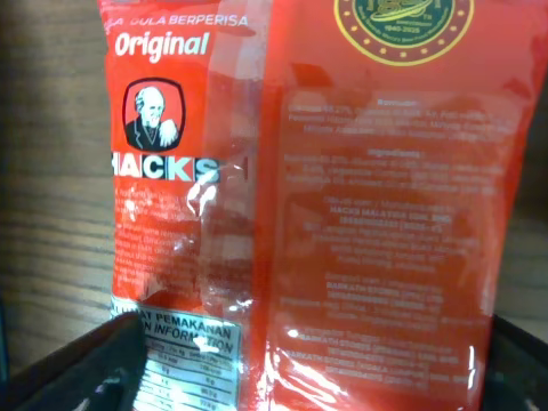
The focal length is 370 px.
Query: Which has the larger distance to the camera, the spot at [21, 340] or the spot at [413, 339]? Tell me briefly.
Result: The spot at [21, 340] is the more distant one.
Query: Depth estimate for the spot at [192, 112], please. A rough figure will do. Tell me briefly.
Result: Maybe 9cm.
Query: Depth to the spot at [262, 251], please. A rough figure will do. Tell me briefly.
Result: I'd estimate 8cm.
Query: Estimate how far from the lens the spot at [305, 19] is. A rough figure will do. Tell me briefly.
Result: Around 8cm.
Query: Compute the depth of the spot at [381, 344] in camera coordinates. A rough figure will do. Tell me briefly.
Result: It's 8cm away.
Query: Could you estimate how far the spot at [233, 377] is from the camera? A rough figure will do. Tell me briefly.
Result: 9cm, roughly.
